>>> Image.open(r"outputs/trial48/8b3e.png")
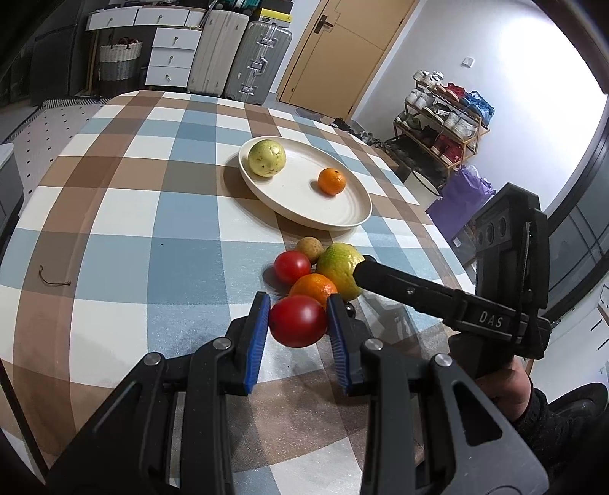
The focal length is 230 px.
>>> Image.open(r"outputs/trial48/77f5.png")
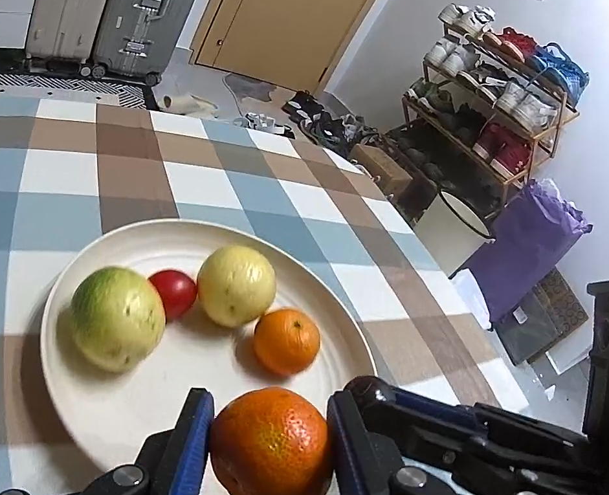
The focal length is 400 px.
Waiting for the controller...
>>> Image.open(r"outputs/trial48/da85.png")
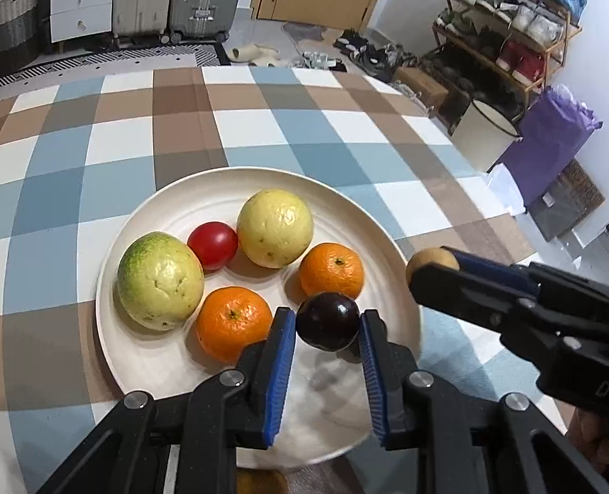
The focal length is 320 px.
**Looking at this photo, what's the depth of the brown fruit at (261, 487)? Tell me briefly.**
About 116mm from the camera.

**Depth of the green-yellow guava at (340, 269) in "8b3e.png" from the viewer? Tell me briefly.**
Depth: 192mm.

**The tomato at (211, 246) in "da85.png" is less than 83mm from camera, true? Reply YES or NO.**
NO

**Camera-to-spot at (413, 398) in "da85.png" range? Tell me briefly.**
Estimated at 73mm.

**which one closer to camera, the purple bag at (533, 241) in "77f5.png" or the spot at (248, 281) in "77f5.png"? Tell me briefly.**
Pretty sure it's the spot at (248, 281) in "77f5.png".

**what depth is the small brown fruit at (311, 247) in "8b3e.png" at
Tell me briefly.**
It's about 220mm away.

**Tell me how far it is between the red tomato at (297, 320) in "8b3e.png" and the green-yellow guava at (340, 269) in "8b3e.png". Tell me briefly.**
89mm or so.

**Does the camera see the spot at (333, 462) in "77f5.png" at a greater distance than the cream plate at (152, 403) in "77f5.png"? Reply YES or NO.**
NO

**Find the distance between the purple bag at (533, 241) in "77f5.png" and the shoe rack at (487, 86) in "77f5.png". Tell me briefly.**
Close to 629mm.

